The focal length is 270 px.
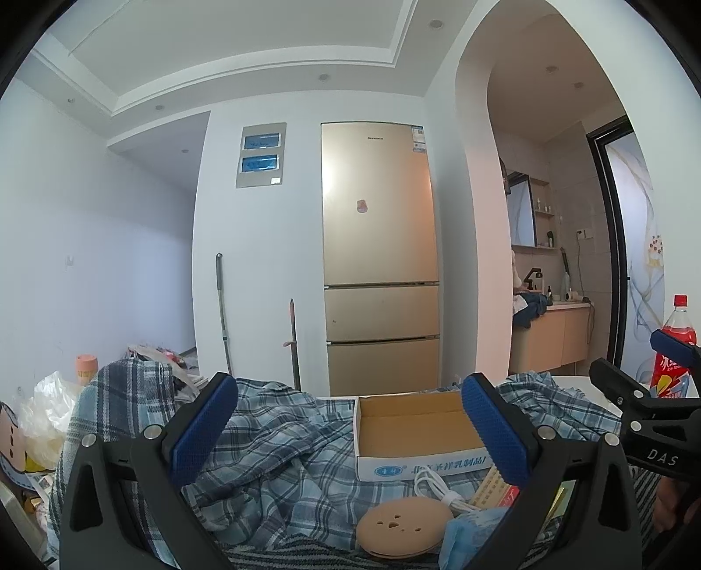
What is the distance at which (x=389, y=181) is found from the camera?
1169mm

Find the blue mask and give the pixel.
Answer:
(471, 542)

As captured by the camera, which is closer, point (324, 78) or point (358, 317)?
point (358, 317)

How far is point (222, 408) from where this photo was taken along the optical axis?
3.44 inches

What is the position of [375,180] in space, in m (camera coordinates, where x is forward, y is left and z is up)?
(1.164, -0.117, 0.531)

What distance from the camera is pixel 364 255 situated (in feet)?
3.848

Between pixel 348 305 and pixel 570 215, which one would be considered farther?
pixel 570 215

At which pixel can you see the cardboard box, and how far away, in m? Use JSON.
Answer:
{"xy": [416, 428], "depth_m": 0.392}

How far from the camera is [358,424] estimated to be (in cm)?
37.0

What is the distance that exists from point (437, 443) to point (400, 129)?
4.421 feet

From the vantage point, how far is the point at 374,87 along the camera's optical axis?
1.616 metres

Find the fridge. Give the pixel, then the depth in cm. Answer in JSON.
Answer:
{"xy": [381, 258], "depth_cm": 117.8}

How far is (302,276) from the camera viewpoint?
166.8cm

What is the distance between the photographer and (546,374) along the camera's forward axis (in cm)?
46.7

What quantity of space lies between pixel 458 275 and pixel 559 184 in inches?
58.38

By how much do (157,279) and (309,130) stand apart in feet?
8.317

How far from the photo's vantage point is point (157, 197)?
8.430ft

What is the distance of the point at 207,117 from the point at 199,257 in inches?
50.02

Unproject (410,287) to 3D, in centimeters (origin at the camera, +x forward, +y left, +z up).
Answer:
(118.9, -27.0, 3.7)

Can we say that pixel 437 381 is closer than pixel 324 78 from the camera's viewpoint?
Yes

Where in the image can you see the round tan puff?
[403,529]
